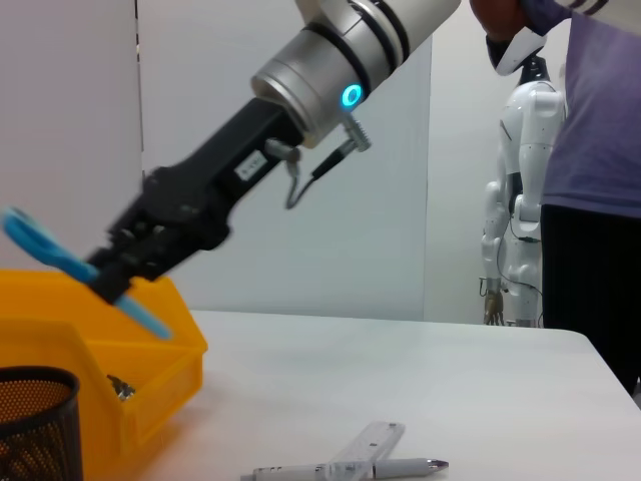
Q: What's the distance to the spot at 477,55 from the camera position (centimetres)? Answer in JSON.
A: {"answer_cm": 247.5}
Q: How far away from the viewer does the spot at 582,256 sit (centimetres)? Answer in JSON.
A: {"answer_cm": 106.9}
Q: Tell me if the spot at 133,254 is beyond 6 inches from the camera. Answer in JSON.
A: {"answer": true}
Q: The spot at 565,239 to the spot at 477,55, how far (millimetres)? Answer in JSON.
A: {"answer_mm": 1580}
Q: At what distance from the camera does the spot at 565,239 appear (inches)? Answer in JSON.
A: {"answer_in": 43.2}
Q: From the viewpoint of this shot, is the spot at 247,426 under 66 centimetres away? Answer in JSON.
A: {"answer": true}
